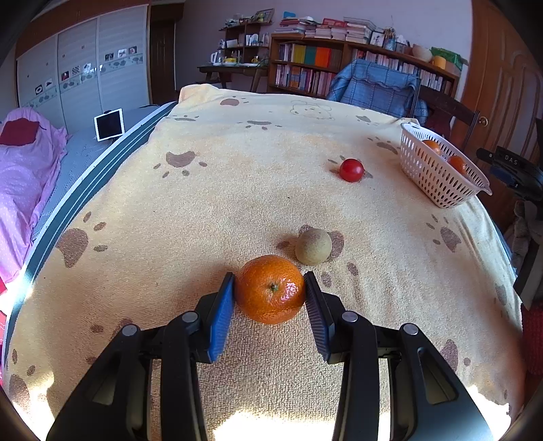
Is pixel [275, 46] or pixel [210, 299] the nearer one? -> Pixel [210, 299].
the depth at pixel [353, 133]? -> 13.9 inches.
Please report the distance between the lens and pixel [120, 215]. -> 6.6 inches.
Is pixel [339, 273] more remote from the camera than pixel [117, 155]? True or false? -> False.
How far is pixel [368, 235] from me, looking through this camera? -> 7.4 inches.
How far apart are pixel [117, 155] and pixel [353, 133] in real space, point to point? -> 16.8 inches.
